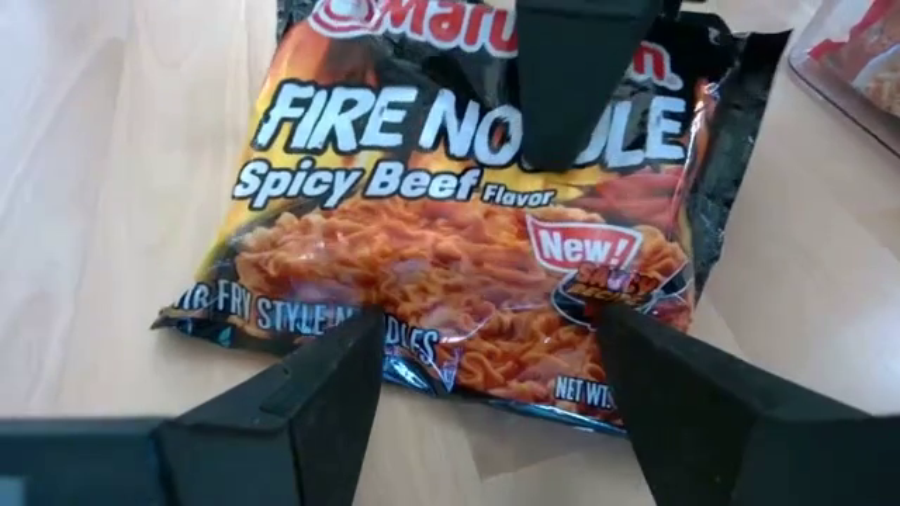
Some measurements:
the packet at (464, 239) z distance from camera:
0.10 m
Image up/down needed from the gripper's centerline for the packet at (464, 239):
up
